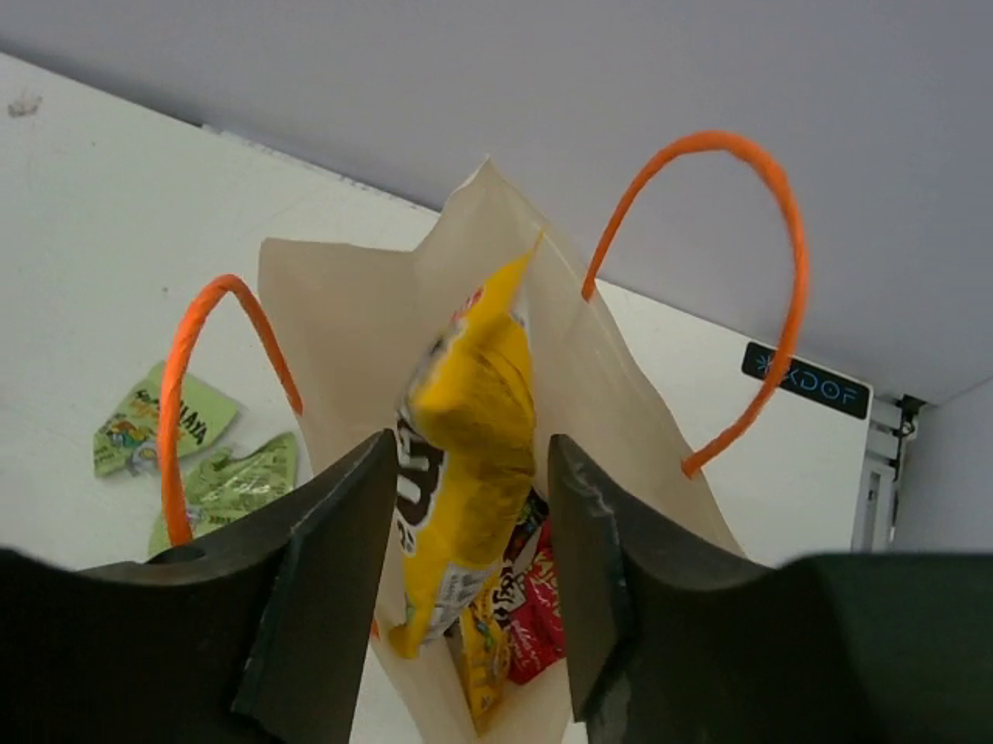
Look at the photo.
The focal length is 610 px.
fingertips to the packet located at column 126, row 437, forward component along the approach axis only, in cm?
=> 15.9 cm
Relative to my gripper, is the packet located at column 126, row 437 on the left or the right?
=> left
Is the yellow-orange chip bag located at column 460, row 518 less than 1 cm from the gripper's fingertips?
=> no
